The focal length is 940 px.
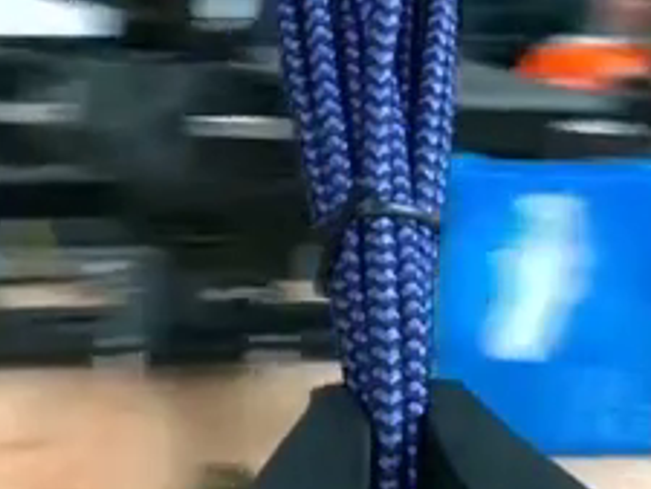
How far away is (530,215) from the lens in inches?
20.37

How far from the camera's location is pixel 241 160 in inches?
20.40

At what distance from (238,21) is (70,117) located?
0.343ft

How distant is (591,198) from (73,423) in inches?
13.24

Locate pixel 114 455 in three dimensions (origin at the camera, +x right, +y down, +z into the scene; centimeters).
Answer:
(-12.3, 12.3, 53.8)

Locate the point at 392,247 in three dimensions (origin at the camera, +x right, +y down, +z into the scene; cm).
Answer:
(0.7, 0.0, 9.9)

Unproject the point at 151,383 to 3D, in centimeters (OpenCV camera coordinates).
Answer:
(-11.9, 9.5, 63.4)

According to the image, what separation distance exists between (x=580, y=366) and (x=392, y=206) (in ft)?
1.554

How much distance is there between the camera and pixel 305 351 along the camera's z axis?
687 millimetres

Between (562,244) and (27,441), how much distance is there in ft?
1.091

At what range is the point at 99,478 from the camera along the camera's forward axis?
1.683ft

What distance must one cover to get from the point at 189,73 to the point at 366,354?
405 mm

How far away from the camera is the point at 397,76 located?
0.341ft

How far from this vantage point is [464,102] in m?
1.067

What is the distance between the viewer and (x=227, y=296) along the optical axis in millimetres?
673

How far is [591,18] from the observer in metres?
3.692

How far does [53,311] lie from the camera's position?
0.702m

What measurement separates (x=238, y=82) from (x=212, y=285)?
0.667 ft
